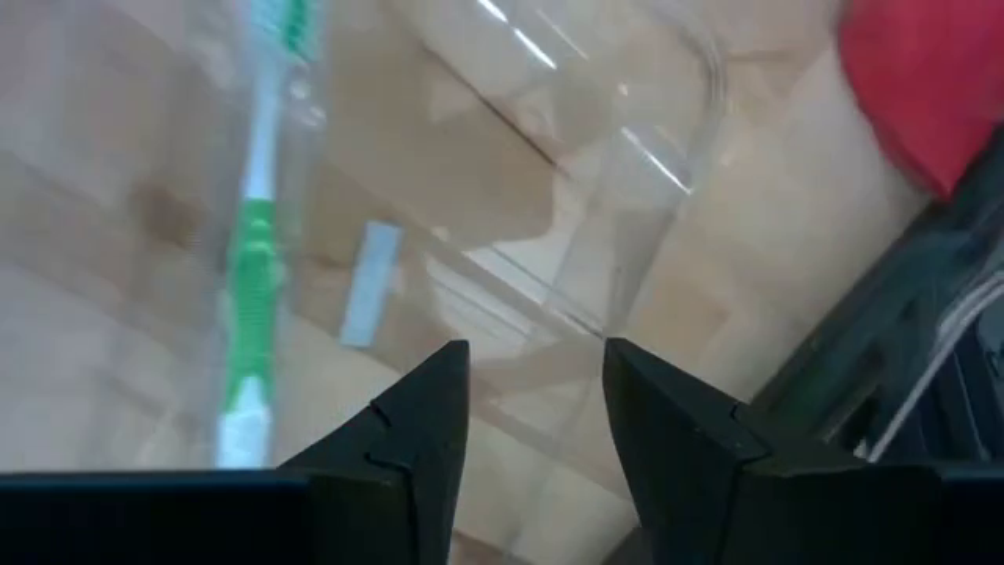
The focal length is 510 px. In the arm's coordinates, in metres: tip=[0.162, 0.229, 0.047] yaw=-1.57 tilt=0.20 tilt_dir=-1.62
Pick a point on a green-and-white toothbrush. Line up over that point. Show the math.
Green-and-white toothbrush: at (251, 284)
Where the gripper would land: (498, 275)
Offset right in the picture ≈ -0.069 m
Offset up in the picture ≈ 0.006 m
Picture right, in the arm's axes = (cos(yaw), sin(yaw)) = (cos(-1.57), sin(-1.57)) = (0.001, -1.000)
Picture up, in the arm's axes = (-sin(yaw), cos(yaw)) = (1.000, 0.001)
Move = offset right × picture right + offset up × picture up = -0.069 × (0.001, -1.000) + 0.006 × (1.000, 0.001) = (0.006, 0.069) m
Target = tip + move = (0.162, 0.229) + (0.006, 0.069) = (0.168, 0.298) m
Distance to move = √(0.006² + 0.069²) = 0.069 m
Lined up before the move (within 0.02 m)? 0.069 ≥ 0.02, so no
